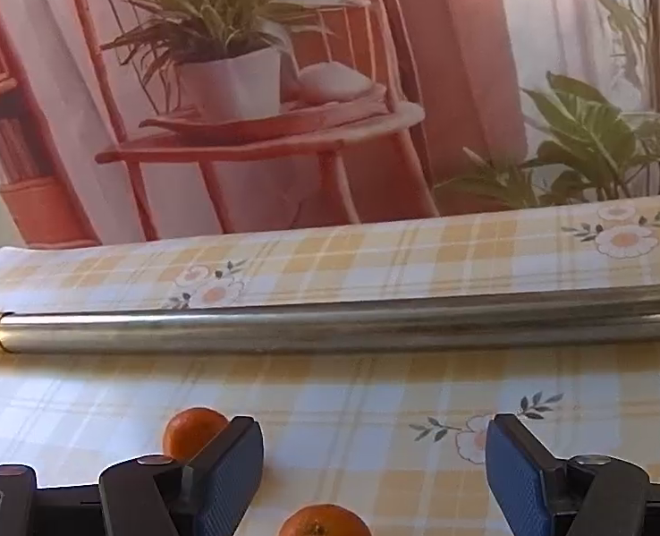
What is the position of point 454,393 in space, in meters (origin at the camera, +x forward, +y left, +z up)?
(0.314, -0.059, -0.060)

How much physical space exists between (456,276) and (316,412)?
123 mm

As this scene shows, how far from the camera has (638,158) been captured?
652 millimetres

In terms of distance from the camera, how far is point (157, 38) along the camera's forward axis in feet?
2.509

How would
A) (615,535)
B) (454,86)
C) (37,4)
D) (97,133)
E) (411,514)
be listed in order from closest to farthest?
(615,535), (411,514), (454,86), (37,4), (97,133)

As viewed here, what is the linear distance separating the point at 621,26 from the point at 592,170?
168 mm

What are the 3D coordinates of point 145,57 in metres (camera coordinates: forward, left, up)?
(0.786, 0.233, 0.261)

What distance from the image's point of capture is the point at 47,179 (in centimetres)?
95.9

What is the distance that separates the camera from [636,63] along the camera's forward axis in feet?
1.966

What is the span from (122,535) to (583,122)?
2.235ft

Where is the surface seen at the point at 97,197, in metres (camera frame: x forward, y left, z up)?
(0.951, 0.346, 0.104)

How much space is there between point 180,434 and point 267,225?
0.600 metres

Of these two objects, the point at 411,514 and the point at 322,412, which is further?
the point at 322,412

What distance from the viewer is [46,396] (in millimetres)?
404

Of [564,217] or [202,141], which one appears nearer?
[564,217]

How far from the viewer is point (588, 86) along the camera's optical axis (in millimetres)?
636

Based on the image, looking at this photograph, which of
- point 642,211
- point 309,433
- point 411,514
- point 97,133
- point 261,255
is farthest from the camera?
point 97,133

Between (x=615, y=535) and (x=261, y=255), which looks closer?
(x=615, y=535)

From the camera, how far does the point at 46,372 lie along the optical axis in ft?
1.401

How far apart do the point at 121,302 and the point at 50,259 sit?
0.159m

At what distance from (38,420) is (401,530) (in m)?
0.248

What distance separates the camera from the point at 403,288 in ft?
1.305

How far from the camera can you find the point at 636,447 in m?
0.254
